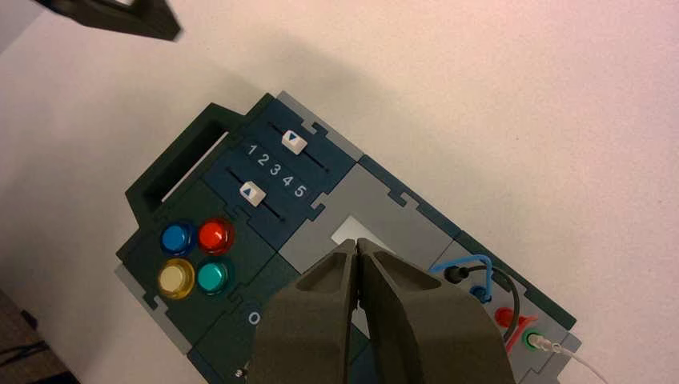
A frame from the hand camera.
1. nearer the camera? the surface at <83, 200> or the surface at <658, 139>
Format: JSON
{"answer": "surface at <658, 139>"}
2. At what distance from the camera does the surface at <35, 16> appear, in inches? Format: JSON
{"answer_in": 19.5}
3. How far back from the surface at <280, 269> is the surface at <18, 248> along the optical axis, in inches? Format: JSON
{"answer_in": 5.2}
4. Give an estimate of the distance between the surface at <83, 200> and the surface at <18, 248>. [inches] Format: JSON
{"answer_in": 3.8}
